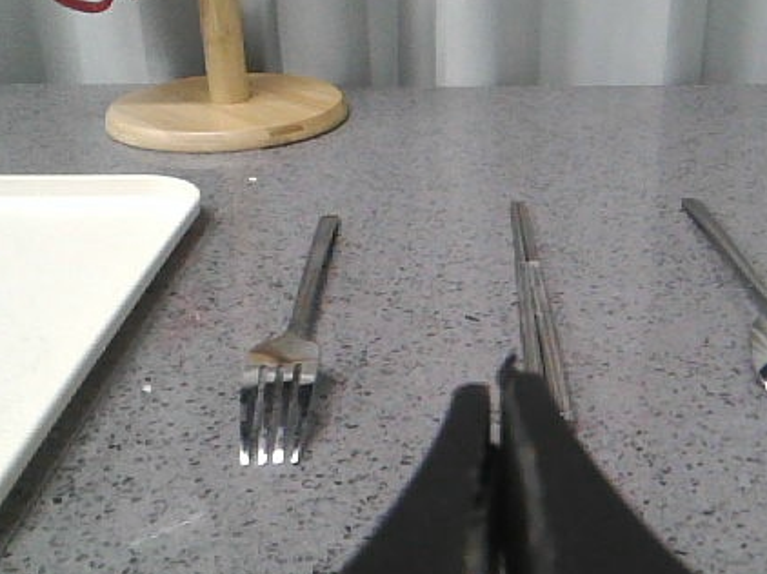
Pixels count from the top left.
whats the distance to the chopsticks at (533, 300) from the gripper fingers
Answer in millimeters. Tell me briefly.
The chopsticks at (533, 300) sits 245 mm from the gripper's fingertips.
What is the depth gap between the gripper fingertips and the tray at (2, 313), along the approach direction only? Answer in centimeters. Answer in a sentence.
To be level with the tray at (2, 313), the gripper must still advance 21.1 cm.
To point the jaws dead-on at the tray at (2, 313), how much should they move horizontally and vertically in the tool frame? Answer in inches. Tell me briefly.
Move 7.5 in left and 3.6 in down.
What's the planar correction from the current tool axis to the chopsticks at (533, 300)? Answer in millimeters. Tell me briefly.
It's 15 mm right and 94 mm down.
